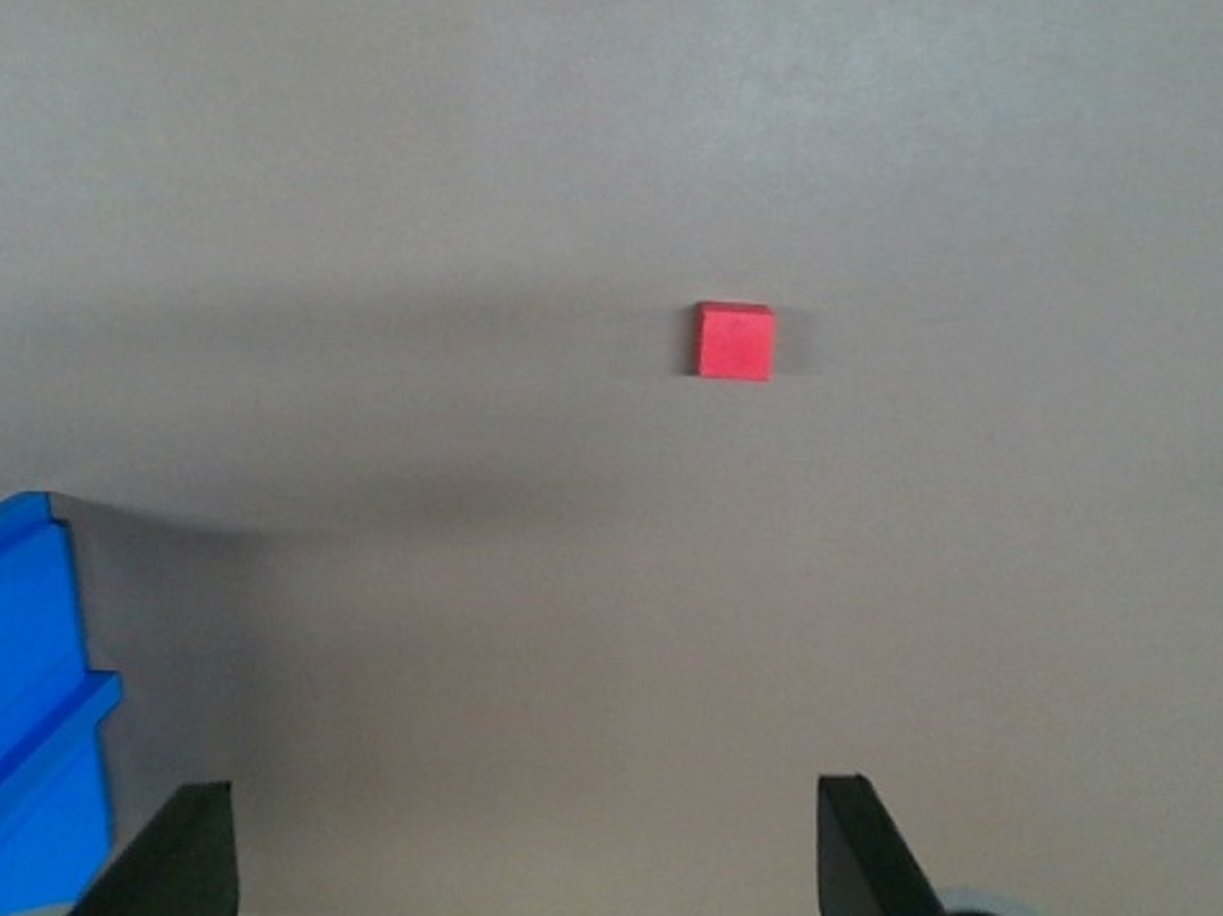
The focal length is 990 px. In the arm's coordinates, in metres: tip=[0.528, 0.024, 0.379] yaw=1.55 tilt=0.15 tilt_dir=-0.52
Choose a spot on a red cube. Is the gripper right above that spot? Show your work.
Red cube: pixel (735, 331)
Going straight down, the gripper lands at: (616, 373)
Error right in the image: about 0.061 m
Error up in the image: about 0.027 m
Image right, in the arm's axes = (cos(yaw), sin(yaw)) = (cos(1.55), sin(1.55)) = (0.021, 1.000)
Image up, in the arm's axes = (-sin(yaw), cos(yaw)) = (-1.000, 0.021)
Move = error right * image right + error up * image up = 0.061 * (0.021, 1.000) + 0.027 * (-1.000, 0.021) = (-0.026, 0.062) m
Goal = tip + move = (0.528, 0.024) + (-0.026, 0.062) = (0.502, 0.086) m
Length of the move = sqrt((-0.026)^2 + 0.062^2) = 0.067 m
Lined up (within 0.02 m)? 0.067 >= 0.02, so no
